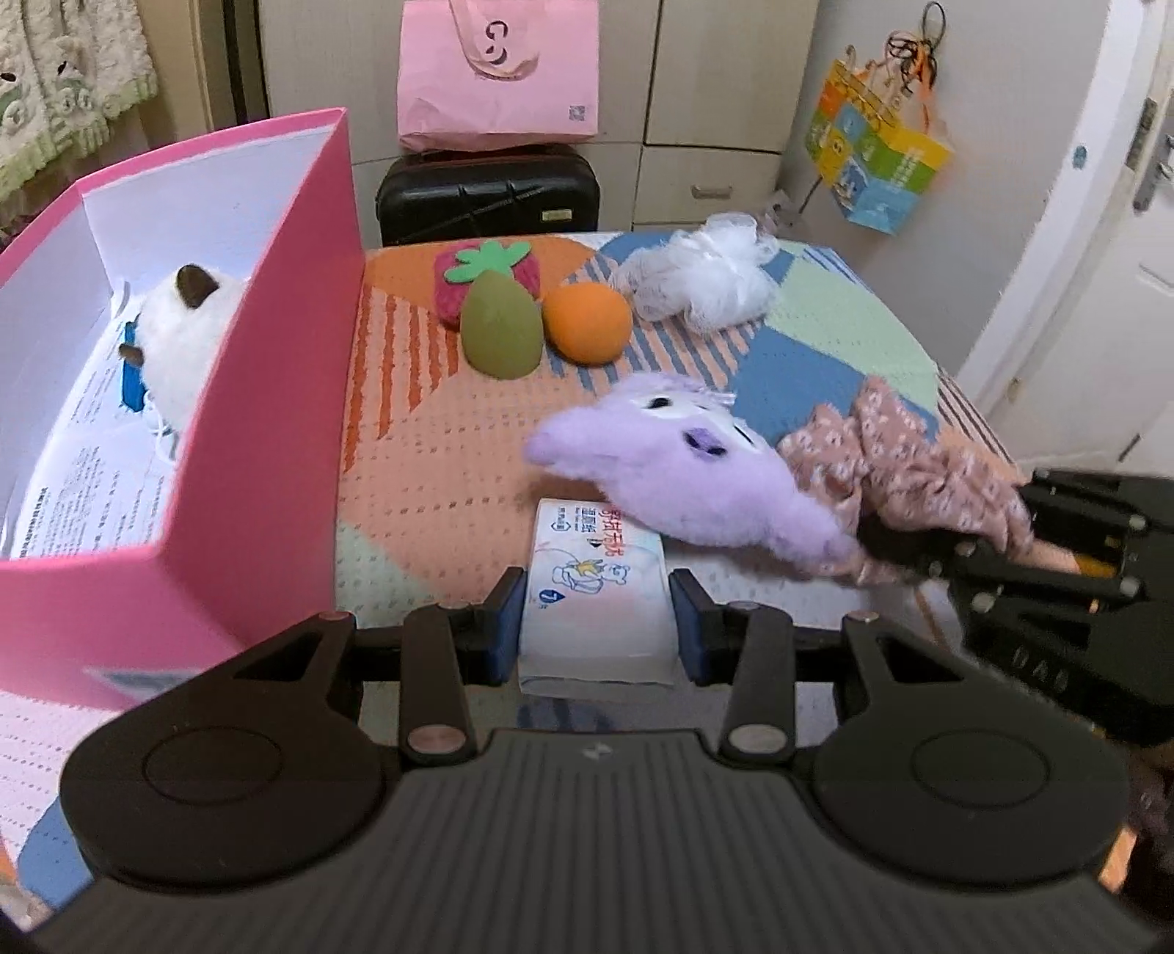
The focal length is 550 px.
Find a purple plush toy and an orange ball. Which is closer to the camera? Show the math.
Purple plush toy: pixel (662, 445), depth ~ 16.6 cm
Orange ball: pixel (585, 316), depth ~ 26.0 cm
Compare the depths: 16.6 < 26.0
Closer: purple plush toy
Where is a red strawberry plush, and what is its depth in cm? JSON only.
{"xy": [454, 269], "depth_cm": 26.3}
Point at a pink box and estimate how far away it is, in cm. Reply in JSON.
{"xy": [258, 200], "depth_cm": 26.4}
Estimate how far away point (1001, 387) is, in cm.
73.8
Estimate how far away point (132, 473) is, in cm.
19.8
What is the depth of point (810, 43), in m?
0.846
